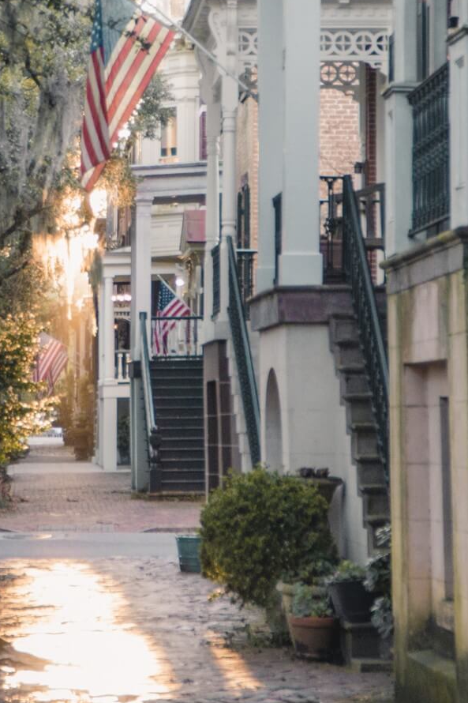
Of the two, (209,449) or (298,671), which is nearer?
(298,671)

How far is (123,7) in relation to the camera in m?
13.6

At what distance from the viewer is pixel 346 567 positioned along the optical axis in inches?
417

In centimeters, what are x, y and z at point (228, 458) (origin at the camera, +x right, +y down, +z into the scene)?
(-7, 131, 1789)

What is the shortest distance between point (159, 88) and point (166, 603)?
2149 cm

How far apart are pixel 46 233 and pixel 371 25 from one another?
10.4 m

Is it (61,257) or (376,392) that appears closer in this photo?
(376,392)

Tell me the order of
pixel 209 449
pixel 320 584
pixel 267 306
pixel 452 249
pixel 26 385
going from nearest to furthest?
1. pixel 452 249
2. pixel 320 584
3. pixel 267 306
4. pixel 26 385
5. pixel 209 449

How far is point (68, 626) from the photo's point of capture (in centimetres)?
1273

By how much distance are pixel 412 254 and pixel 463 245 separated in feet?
3.19

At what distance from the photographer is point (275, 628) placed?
11.5 m

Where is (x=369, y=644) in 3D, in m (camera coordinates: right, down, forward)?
(0.95, 2.05, 10.27)

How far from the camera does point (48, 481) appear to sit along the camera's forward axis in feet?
118

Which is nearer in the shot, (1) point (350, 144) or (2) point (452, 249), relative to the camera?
(2) point (452, 249)

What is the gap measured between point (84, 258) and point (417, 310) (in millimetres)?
21879

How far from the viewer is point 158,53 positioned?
14.7m

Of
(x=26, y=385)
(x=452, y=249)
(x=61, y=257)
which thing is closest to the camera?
(x=452, y=249)

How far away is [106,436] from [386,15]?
23.8 meters

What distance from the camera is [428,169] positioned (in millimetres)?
8567

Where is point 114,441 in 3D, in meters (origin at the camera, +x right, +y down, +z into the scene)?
(-3.25, 2.42, 39.64)

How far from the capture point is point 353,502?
11.6 m

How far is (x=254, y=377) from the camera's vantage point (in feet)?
50.5

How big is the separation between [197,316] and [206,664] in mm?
20127
